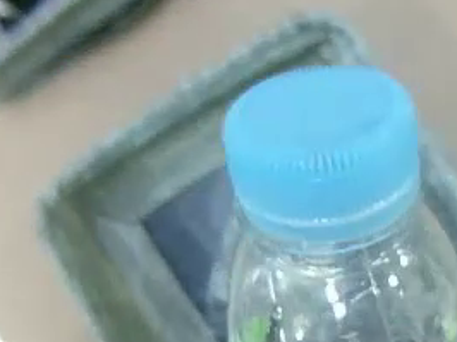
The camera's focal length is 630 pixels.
Query: gripper aperture needed for the blue cap?
Result: roughly 3.0cm
